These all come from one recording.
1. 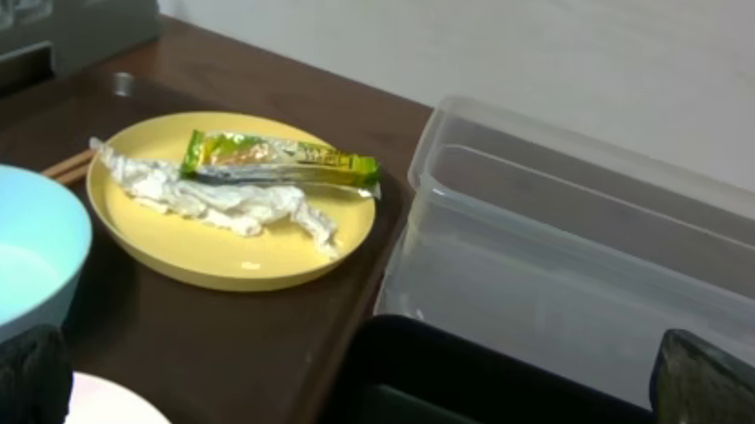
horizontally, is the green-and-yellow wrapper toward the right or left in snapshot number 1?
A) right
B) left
B
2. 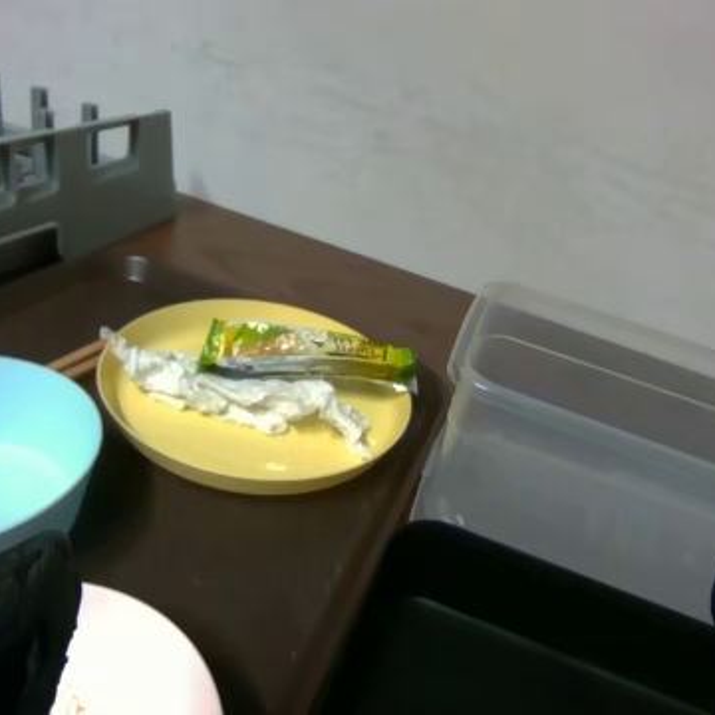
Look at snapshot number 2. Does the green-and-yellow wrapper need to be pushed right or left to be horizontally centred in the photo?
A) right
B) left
A
